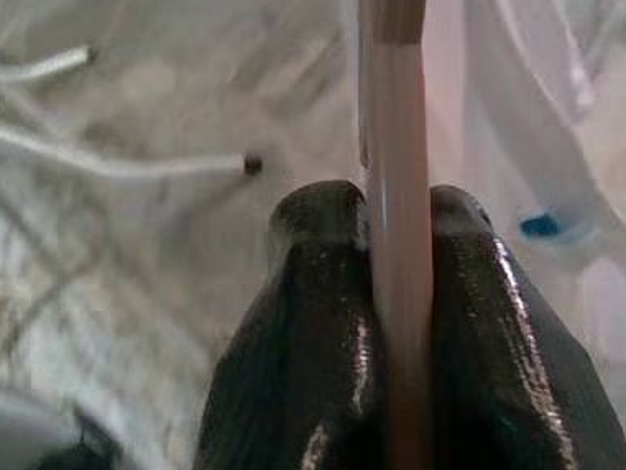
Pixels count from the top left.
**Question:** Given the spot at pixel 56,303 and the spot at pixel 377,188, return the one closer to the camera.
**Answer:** The spot at pixel 377,188

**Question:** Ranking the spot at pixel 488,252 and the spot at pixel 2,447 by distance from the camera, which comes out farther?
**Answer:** The spot at pixel 2,447

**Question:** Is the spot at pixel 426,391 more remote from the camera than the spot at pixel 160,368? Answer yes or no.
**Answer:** No

